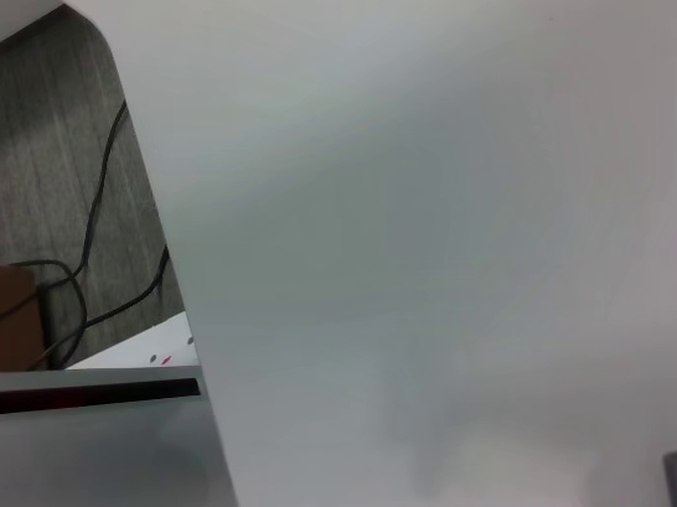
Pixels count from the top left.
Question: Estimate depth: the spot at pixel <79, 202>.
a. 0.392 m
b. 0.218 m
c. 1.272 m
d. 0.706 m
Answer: c

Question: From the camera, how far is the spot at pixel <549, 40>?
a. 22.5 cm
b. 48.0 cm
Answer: a

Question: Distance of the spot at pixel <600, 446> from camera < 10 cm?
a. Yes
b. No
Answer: b

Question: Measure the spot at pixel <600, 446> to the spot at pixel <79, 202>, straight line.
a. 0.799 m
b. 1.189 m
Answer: b

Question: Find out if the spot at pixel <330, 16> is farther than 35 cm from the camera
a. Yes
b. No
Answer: b

